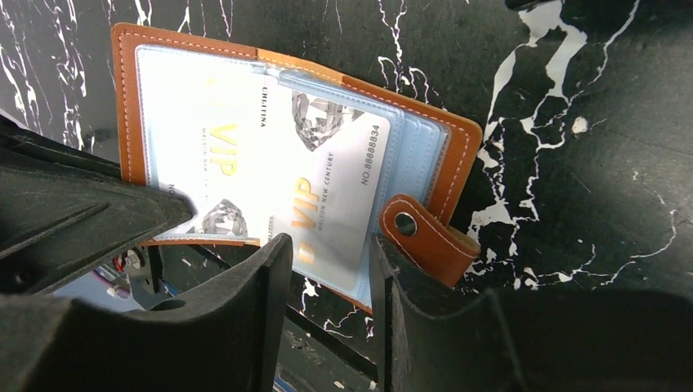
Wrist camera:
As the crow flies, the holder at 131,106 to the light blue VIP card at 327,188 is 9.1 centimeters.
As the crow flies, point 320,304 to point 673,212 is 15.6 centimeters.
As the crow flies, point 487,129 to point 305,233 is 8.9 centimeters.
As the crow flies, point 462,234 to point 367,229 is 3.8 centimeters.
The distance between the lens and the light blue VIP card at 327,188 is 14.7 centimeters.
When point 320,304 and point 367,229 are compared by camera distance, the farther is point 320,304.
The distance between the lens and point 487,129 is 11.8 centimeters.
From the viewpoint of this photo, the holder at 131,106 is 15.1 centimeters away.
